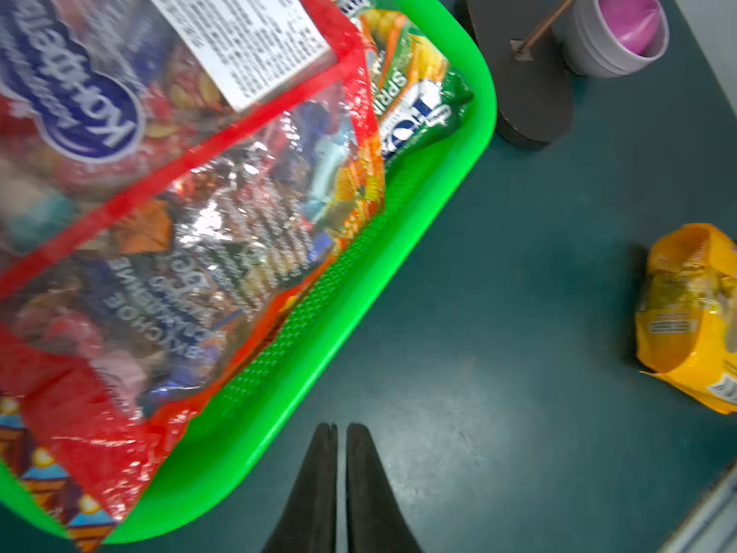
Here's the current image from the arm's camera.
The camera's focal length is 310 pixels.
In camera coordinates, point <96, 145> has a depth of 4.5 inches.
From where the picture was taken, point <26, 94> is about 4.1 inches away.
Of point <210, 456> and point <10, 142>, the one sitting further away is point <210, 456>.
Looking through the camera, point <436, 35> is about 9.1 inches away.
distance from point <72, 385> to point <436, 35> is roughly 11.7 inches
Of the pair point <72, 385> and point <412, 421>, the one farther out is point <412, 421>.
